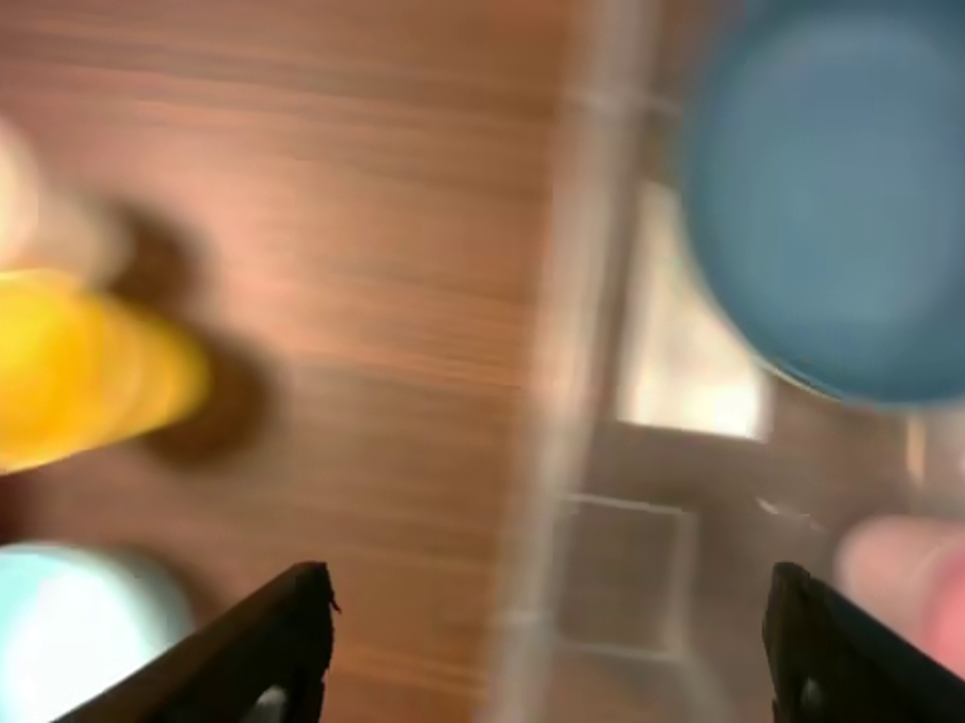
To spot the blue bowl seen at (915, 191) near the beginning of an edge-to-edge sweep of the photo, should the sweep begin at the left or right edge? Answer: right
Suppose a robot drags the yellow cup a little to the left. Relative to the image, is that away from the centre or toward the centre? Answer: away from the centre
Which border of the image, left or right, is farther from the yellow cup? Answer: right
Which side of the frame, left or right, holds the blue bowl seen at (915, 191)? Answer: right
